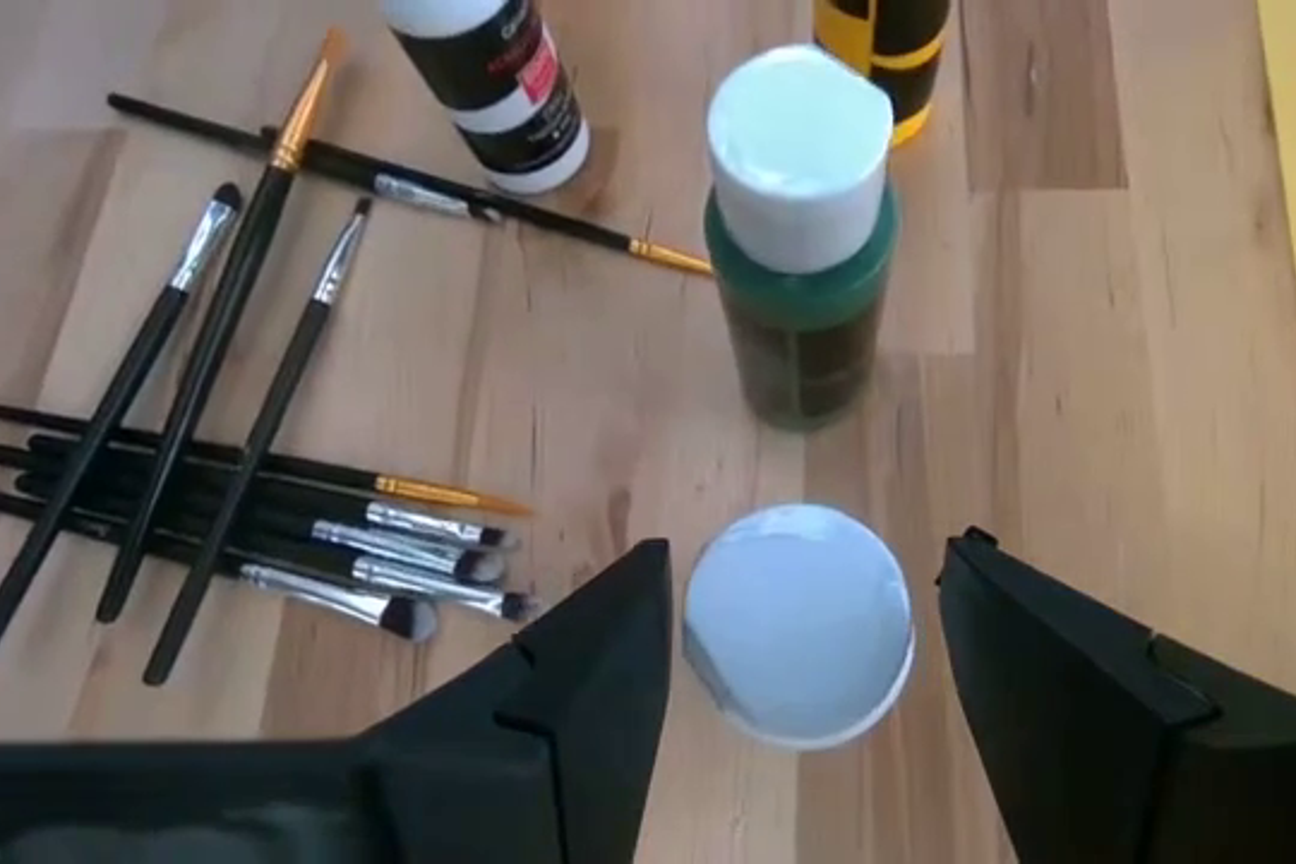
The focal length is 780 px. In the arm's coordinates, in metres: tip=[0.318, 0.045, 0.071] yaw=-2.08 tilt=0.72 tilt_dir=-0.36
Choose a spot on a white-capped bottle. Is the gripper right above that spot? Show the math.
White-capped bottle: pixel (795, 622)
Where the gripper would land: (821, 566)
Gap right in the image ≈ -0.003 m
Gap up in the image ≈ -0.009 m
Image right, in the arm's axes = (cos(yaw), sin(yaw)) = (cos(-2.08), sin(-2.08)) = (-0.487, -0.873)
Image up, in the arm's axes = (-sin(yaw), cos(yaw)) = (0.873, -0.487)
Move = gap right * image right + gap up * image up = -0.003 * (-0.487, -0.873) + (-0.009) * (0.873, -0.487) = (-0.006, 0.007) m
Goal = tip + move = (0.318, 0.045) + (-0.006, 0.007) = (0.312, 0.052) m
Length of the move = sqrt((-0.006)^2 + 0.007^2) = 0.009 m
Lined up (within 0.02 m)? 0.009 < 0.02, so yes
